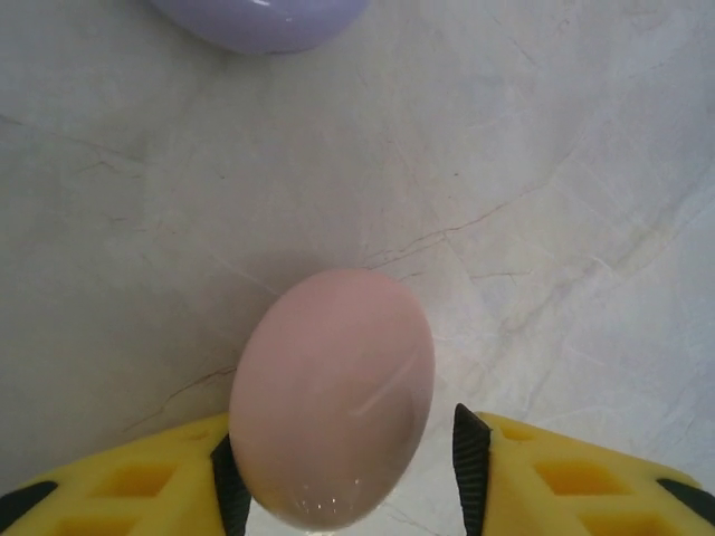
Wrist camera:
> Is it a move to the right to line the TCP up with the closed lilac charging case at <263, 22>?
No
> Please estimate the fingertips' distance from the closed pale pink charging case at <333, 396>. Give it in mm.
That's about 27 mm.
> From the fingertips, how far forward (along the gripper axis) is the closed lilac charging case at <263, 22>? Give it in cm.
1.0 cm along the approach axis.
